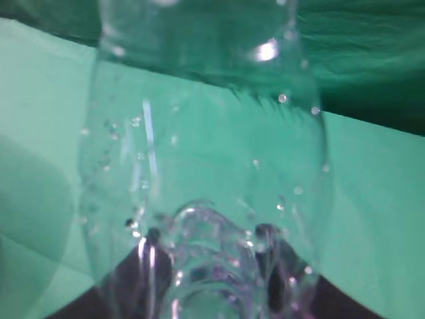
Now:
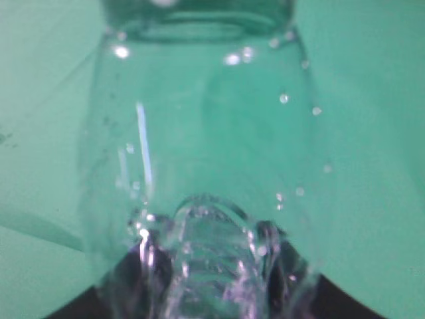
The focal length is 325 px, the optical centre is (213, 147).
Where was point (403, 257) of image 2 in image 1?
out of view
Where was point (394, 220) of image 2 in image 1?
[368, 298]
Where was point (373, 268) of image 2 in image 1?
out of view
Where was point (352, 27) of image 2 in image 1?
[355, 128]
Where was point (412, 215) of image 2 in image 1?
[380, 296]
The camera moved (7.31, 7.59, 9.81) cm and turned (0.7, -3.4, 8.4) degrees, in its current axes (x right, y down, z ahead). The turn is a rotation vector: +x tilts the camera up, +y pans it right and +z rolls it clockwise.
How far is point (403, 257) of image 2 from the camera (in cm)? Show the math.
Match in image 1: out of view, so can't triangulate
Estimated depth ≈ 17.8 cm
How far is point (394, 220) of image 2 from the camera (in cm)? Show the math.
Match in image 1: (368, 298)
Lens distortion: small
With the camera's turn undone = (368, 298) rotated by (-0.7, 3.4, -8.4) degrees = (415, 281)
Shift in y = 281 - 220 = 61 px
Pixels from centre = 281 - 147 = 134 px
Depth = (focal length * move down - pixels from centre * move ahead) / shift = (325 * 7.59 - 134 * 9.81) / 61 = (2466.75 - 1314.54) / 61 = 1152.21 / 61 = 18.9 cm
